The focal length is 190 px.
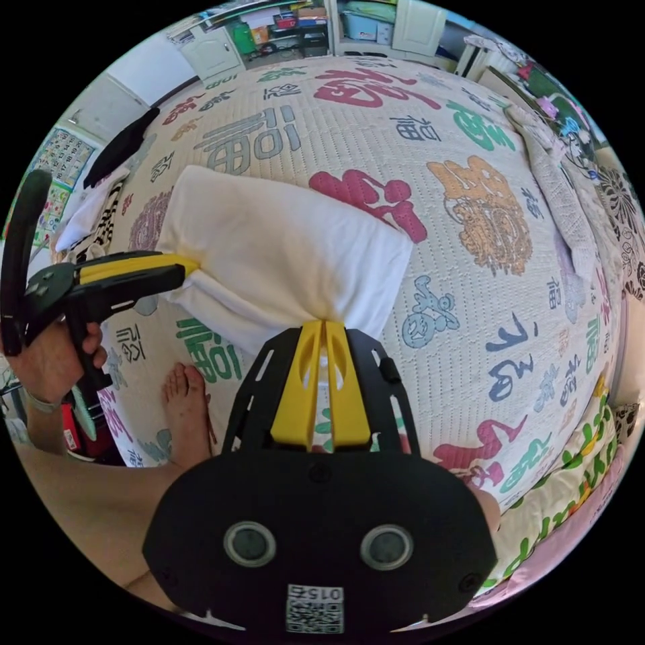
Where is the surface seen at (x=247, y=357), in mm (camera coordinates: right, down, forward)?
(-80, 31, 187)

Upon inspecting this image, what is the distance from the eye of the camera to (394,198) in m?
0.164

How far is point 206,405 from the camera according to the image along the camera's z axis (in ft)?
0.707

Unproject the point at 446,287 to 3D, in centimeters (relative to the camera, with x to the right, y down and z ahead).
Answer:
(12.5, -4.0, 16.5)

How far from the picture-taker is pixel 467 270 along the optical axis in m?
0.162

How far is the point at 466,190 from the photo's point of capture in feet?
0.518

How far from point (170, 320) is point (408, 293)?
0.285m

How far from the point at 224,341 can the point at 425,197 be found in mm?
275

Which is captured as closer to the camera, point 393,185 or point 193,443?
point 393,185

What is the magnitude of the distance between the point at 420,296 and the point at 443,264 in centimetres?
4.4

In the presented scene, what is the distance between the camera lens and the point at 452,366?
171 millimetres

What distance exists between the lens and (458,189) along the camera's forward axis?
0.159 meters

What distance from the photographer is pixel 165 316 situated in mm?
200

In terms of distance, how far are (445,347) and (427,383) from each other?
0.042 metres

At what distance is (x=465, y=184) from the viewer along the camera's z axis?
0.157 metres

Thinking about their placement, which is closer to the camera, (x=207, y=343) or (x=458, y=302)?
(x=458, y=302)

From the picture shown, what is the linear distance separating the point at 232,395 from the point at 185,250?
0.177 m

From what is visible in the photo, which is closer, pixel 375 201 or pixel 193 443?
pixel 375 201

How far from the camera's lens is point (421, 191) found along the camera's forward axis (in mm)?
162

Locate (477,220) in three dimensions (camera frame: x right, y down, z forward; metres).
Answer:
(0.184, -0.127, 0.159)

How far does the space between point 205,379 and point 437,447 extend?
304 mm
